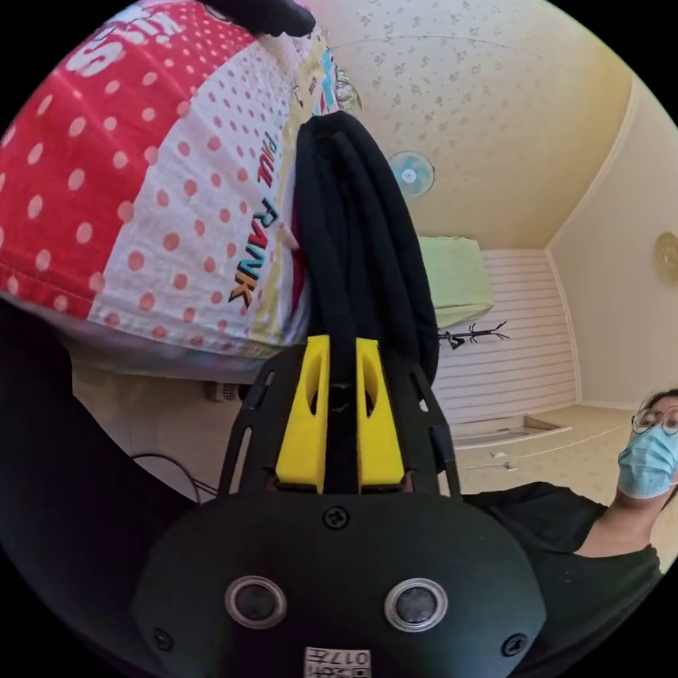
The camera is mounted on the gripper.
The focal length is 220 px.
distance from camera to the wall fan at (412, 172): 1.38 metres.
the green cloth at (457, 277) to the wall fan at (412, 172) straight line: 1.23 metres.
pixel (442, 310) distance from viewpoint: 2.20 metres.
estimated 3D distance, pixel (442, 310) to pixel (156, 359): 2.43 metres.
camera proximity pixel (256, 330) vs the green cloth at (457, 277): Pixel (256, 330).
